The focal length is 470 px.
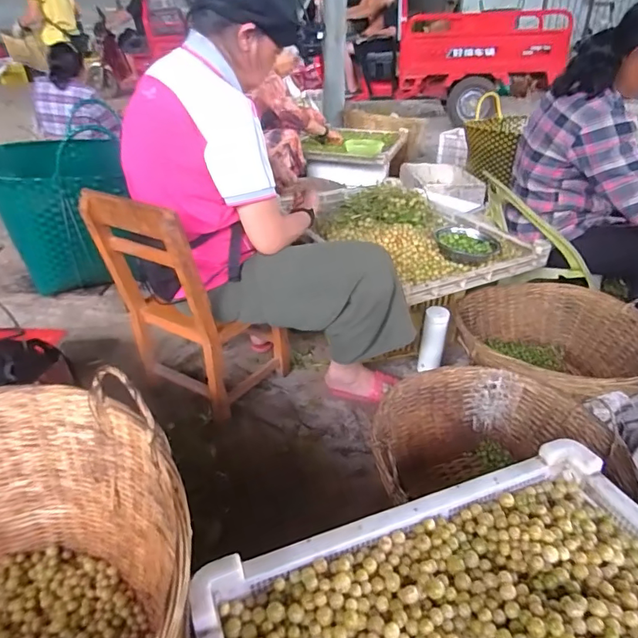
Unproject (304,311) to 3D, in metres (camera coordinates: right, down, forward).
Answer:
(-0.033, -0.017, 1.103)

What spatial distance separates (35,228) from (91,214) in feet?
2.591

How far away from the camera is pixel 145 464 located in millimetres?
708

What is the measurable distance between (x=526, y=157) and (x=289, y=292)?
887mm

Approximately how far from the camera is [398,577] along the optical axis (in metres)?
0.573

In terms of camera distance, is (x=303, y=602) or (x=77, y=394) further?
(x=77, y=394)

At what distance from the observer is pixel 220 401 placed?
48.85 inches

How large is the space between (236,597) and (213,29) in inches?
40.60

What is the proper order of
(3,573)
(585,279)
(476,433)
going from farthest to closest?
1. (585,279)
2. (476,433)
3. (3,573)

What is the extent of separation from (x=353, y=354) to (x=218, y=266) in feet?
1.286

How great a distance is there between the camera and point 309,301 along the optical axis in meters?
1.085

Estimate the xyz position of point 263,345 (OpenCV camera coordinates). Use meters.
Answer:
(-0.184, 0.088, 1.558)

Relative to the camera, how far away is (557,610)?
51.2 cm

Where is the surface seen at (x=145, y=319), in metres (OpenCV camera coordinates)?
(-0.442, 0.000, 1.208)

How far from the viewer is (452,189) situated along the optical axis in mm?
2653

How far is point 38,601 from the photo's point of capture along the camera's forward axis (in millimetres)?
773

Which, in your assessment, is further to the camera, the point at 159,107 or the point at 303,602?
the point at 159,107

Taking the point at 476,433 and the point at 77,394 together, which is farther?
the point at 476,433

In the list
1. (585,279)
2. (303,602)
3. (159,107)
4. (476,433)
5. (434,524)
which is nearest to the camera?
(303,602)

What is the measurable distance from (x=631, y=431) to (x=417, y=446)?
533mm

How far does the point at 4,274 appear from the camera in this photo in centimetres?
206.9

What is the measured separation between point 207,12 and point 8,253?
68.77 inches

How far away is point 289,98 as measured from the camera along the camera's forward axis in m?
2.589
